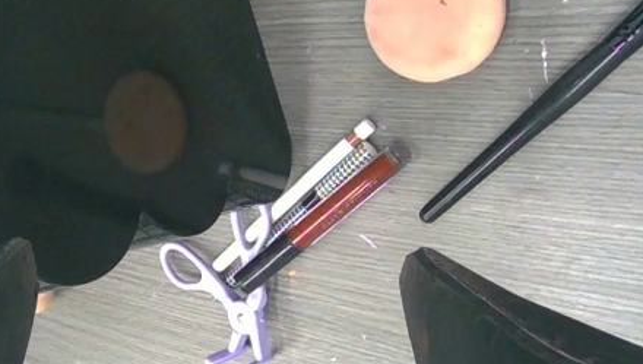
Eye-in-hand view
(1) Depth-wise, the spot at (15, 5) or the spot at (442, 338): which comes first? Answer in a sentence.
Solution: The closer one is the spot at (442, 338).
(2) Which sits in front relative to the camera, the spot at (107, 255) or the spot at (501, 142)? Answer in a sentence.
Solution: The closer one is the spot at (107, 255).
(3) What distance separates the spot at (522, 24) from the camera, in m? No need to be exact. Answer in a sentence.
Solution: It's about 0.27 m away.
(4) What's the distance between the spot at (501, 142) and the spot at (442, 338), in m? No need to be exact. Answer in a sentence.
Solution: My estimate is 0.17 m.
